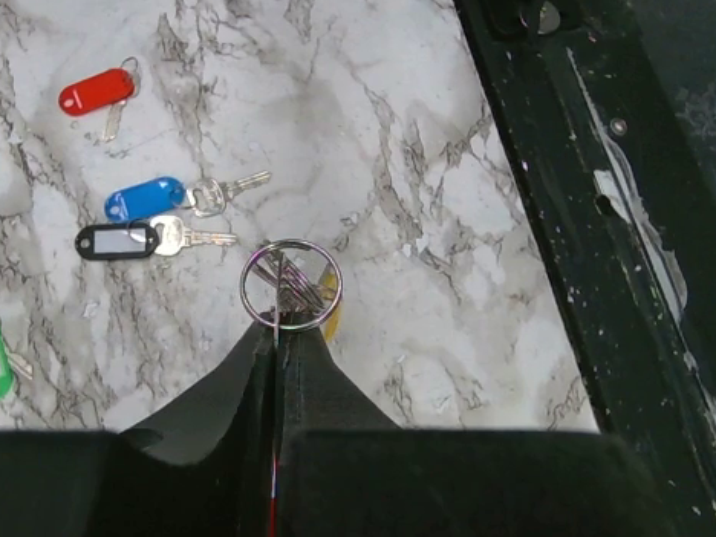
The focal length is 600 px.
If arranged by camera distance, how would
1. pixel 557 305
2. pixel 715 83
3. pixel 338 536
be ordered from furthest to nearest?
pixel 715 83 → pixel 557 305 → pixel 338 536

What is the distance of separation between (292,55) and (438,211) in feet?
0.478

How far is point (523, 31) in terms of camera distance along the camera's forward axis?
1.414ft

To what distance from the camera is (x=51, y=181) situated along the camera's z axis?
351 millimetres

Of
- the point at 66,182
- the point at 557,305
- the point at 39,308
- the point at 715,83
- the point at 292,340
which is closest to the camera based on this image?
the point at 292,340

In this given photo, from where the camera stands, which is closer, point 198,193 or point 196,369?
point 196,369

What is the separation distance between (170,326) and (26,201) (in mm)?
118

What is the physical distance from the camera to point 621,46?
44.4 cm

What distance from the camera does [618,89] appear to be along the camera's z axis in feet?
1.417

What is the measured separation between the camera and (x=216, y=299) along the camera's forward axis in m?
0.347

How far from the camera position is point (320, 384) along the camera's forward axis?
0.097 meters

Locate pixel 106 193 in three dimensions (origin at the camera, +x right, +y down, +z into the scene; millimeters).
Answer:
(-154, -46, 355)

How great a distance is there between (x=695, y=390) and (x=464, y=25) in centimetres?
28.7

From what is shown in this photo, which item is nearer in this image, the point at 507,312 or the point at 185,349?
the point at 185,349

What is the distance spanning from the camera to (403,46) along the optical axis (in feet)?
1.373

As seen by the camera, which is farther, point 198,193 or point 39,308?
point 198,193

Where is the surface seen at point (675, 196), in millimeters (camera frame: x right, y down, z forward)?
(211, -48, 412)

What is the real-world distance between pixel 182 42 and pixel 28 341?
0.217 metres

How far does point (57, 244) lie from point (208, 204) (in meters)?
0.092

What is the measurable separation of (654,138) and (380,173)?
195 millimetres

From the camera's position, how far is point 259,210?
1.202 ft

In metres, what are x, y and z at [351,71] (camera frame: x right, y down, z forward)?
(-0.005, -0.135, 0.406)

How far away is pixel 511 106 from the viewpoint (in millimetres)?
418
